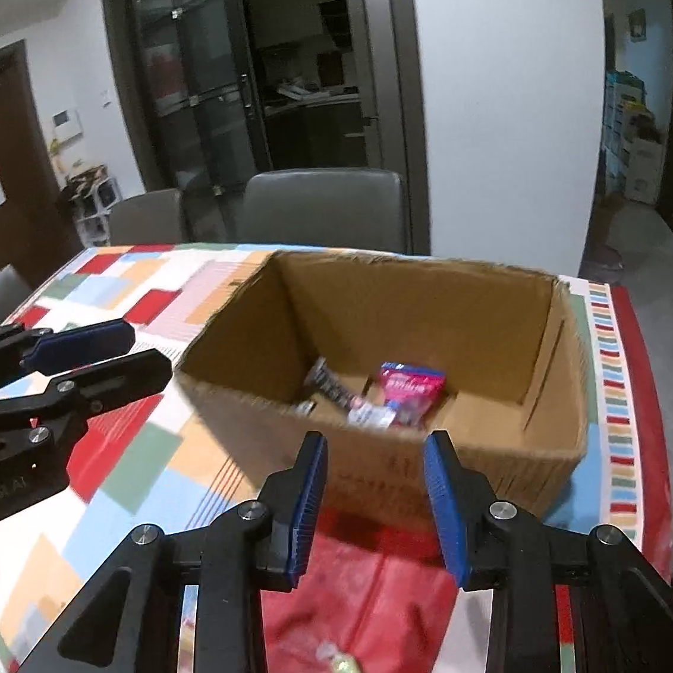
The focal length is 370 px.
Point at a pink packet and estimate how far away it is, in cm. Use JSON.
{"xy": [411, 390], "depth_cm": 32.5}
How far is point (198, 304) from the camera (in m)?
0.542
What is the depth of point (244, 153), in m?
1.493
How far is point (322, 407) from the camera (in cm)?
35.0
